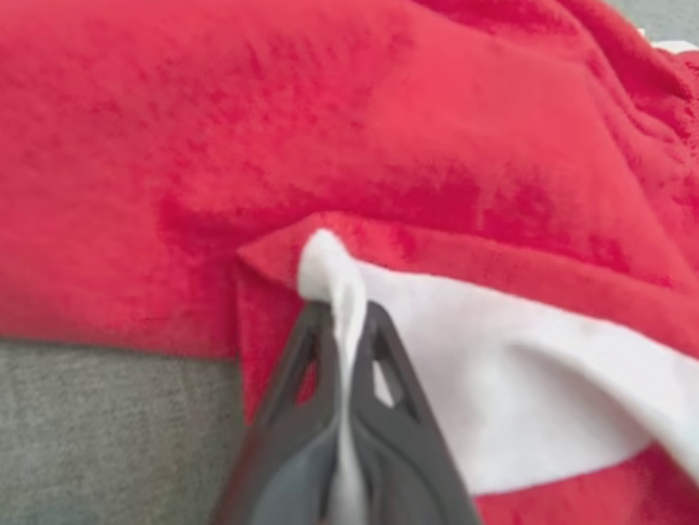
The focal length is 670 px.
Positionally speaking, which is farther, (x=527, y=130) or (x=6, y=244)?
(x=527, y=130)

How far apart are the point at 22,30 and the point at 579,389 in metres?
0.09

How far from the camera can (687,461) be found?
100 mm

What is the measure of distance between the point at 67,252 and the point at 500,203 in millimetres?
68

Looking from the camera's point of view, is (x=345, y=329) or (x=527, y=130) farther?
(x=527, y=130)

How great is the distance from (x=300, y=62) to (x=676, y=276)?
0.07 metres

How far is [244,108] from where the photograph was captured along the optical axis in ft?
0.34

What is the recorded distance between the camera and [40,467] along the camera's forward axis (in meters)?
0.10

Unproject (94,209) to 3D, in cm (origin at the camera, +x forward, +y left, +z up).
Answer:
(9.8, 3.8, 0.8)

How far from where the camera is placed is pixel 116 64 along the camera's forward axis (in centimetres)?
9.2

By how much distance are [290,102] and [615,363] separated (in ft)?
0.21

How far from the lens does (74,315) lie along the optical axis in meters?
0.10

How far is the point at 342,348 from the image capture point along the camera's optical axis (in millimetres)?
90

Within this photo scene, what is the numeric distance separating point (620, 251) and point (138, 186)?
0.08 meters

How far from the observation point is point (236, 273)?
0.373 ft

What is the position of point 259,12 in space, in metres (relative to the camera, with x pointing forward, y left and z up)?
(0.102, 0.014, 0.038)

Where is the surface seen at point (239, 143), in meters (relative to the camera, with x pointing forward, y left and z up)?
(0.105, 0.017, 0.019)

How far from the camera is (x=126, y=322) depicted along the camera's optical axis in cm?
10.5

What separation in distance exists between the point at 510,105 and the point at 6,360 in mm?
92

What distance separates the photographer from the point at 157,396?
11.1 cm
